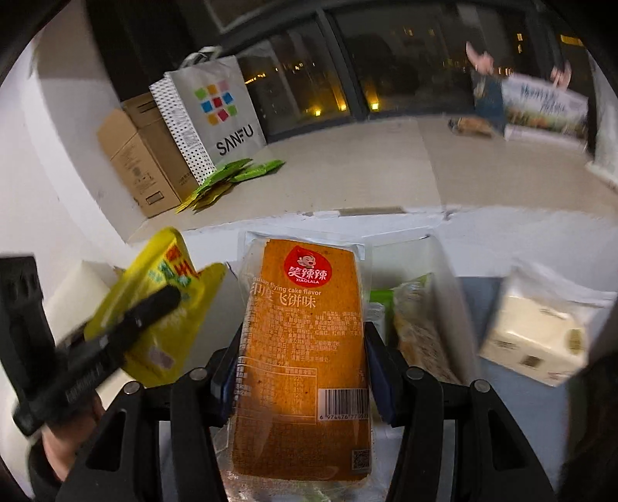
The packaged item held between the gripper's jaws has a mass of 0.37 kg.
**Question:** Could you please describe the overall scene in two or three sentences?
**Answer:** A black gripper is in the foreground, with packaged items and a light-coloured open bin in front of it. Behind them is a pale ledge holding a cardboard box, a white shopping bag and some green packets. The windows at the back are dark with a few lights showing, so it appears to be night.

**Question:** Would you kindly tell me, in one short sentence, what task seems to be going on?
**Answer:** Packaged food items seem to be getting picked up and moved at a bin.

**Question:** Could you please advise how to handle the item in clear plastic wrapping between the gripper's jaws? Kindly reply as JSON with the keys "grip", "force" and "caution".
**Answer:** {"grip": "hold it by both long sides", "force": "gentle", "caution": "avoid crushing the contents or tearing the plastic wrapping"}

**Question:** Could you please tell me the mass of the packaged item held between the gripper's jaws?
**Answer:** 0.37 kg

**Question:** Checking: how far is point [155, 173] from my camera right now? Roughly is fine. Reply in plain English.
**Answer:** 57 cm.

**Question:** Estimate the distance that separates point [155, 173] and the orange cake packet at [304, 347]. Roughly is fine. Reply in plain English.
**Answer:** I get 72 cm.

